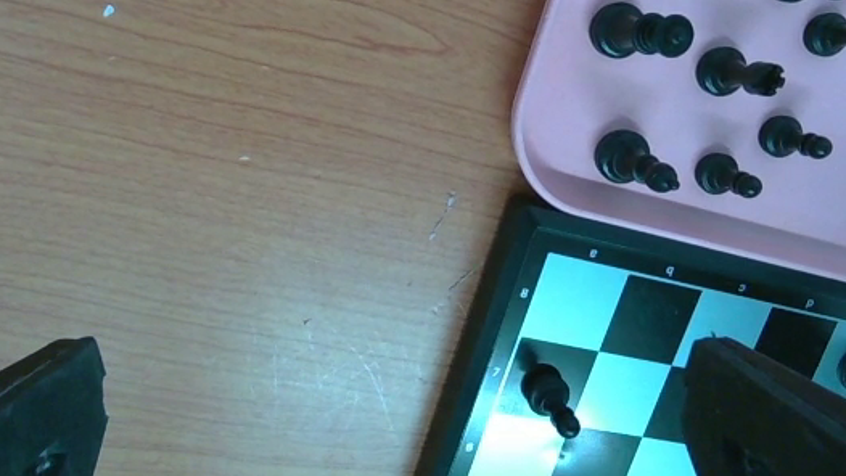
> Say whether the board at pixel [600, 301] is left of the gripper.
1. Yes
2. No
2
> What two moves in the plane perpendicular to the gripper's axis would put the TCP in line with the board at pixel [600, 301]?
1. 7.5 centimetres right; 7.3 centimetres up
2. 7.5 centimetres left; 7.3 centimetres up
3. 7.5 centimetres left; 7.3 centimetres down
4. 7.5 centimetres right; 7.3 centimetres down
4
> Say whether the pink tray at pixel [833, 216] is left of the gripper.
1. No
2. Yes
1
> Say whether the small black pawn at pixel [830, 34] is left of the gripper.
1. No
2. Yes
1
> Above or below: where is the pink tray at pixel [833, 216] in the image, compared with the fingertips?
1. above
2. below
1
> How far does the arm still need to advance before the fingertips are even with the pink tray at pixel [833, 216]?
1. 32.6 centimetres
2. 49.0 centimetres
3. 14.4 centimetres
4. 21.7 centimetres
3
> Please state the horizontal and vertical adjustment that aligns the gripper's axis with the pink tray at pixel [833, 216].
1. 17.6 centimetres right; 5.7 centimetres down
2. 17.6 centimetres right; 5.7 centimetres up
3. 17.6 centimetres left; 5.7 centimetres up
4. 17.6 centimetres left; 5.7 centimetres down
1
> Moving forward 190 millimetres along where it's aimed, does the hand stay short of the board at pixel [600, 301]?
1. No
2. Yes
1
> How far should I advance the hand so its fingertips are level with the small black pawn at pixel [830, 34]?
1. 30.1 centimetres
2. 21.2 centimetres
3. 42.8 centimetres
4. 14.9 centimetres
4
